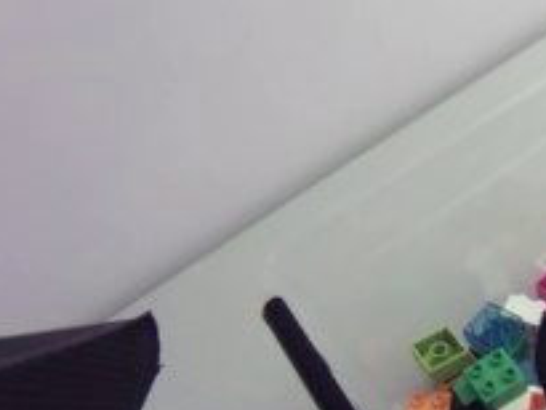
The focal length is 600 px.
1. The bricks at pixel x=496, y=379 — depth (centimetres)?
approximately 37.7 centimetres
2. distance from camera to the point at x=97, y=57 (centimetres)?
approximately 52.7 centimetres
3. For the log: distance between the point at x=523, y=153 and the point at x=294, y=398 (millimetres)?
approximately 269 millimetres
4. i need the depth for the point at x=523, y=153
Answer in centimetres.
approximately 37.7 centimetres
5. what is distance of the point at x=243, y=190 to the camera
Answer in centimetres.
approximately 66.0 centimetres
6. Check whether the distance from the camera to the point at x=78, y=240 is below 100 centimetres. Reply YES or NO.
YES
